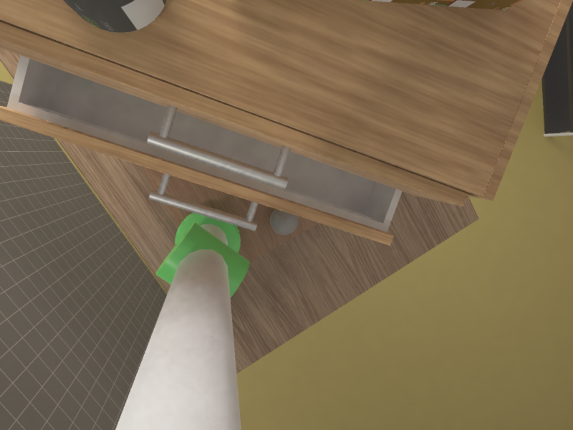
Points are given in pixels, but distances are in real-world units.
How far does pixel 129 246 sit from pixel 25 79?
1.358 meters

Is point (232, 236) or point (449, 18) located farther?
point (232, 236)

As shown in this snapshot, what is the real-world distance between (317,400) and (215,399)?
1.900 meters

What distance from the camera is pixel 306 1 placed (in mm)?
265

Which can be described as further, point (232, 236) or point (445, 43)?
point (232, 236)

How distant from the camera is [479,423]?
6.868ft

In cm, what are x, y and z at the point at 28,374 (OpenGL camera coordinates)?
(-50.2, -31.0, -74.8)

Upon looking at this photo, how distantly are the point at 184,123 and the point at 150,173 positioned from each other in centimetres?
32.6

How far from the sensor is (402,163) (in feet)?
0.966

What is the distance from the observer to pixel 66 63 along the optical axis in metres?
0.259

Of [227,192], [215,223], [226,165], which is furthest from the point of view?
[215,223]

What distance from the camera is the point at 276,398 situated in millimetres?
1879

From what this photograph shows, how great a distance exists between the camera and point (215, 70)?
26.3cm

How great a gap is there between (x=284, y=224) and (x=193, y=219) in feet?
0.571

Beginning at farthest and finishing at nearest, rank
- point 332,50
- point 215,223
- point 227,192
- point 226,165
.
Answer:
point 215,223 → point 227,192 → point 226,165 → point 332,50

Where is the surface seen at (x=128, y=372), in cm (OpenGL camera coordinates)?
(-44.1, -43.9, -107.5)

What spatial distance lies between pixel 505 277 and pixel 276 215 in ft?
5.606

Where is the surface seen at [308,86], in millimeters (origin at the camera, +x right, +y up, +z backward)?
(16, 92, -274)

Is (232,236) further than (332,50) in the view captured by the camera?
Yes

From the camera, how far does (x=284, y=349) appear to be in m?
1.844

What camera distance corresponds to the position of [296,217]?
29.50 inches

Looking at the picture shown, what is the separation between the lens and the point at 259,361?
183.4cm

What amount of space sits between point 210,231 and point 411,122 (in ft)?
1.486
